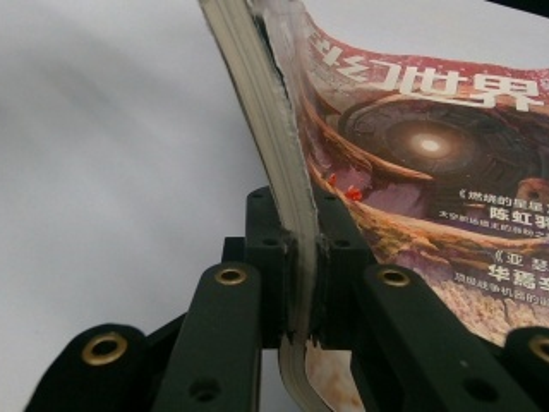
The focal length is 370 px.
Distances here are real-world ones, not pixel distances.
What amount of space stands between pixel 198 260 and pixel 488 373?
125mm

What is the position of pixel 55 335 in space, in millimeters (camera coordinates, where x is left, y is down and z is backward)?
(83, 49, -137)

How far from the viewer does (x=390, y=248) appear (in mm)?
164

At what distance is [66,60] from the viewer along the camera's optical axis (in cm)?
26.9

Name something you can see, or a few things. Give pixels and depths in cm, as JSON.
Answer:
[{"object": "page block", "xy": [275, 129], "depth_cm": 7.5}]

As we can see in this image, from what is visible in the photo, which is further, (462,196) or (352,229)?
(462,196)

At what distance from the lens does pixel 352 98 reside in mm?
235

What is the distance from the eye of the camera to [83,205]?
7.04 inches

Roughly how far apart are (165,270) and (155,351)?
97 millimetres

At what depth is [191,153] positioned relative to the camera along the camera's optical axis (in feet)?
0.66

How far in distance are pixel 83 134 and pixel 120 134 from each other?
0.074ft

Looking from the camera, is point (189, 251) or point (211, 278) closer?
point (211, 278)

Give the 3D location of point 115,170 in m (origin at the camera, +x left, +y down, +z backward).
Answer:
(0.083, -0.018, -0.193)

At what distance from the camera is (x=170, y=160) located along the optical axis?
198mm

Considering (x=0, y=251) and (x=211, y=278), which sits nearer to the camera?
(x=211, y=278)

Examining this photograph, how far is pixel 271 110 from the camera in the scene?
74 millimetres

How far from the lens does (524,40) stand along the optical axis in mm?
323

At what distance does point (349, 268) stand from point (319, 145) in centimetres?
13.7
